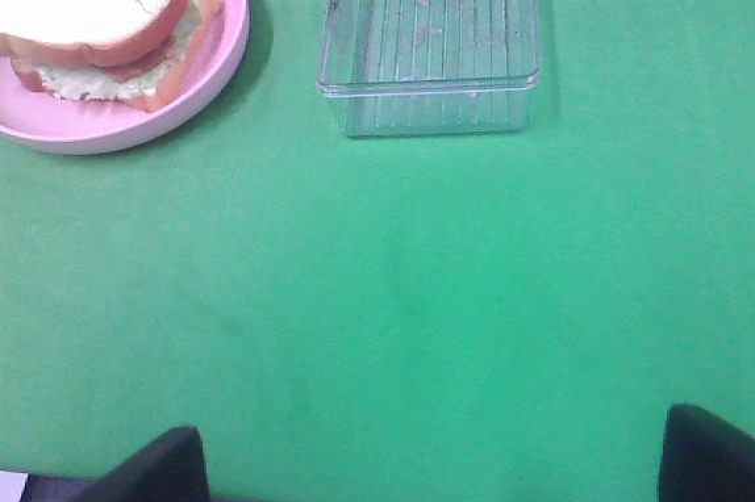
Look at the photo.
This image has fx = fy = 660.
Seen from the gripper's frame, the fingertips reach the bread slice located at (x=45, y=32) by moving 23.2 cm left, 7.6 cm up and 35.8 cm forward.
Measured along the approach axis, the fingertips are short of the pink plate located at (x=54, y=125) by 36.5 cm.
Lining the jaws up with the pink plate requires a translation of 24.1 cm left and 1.7 cm up.
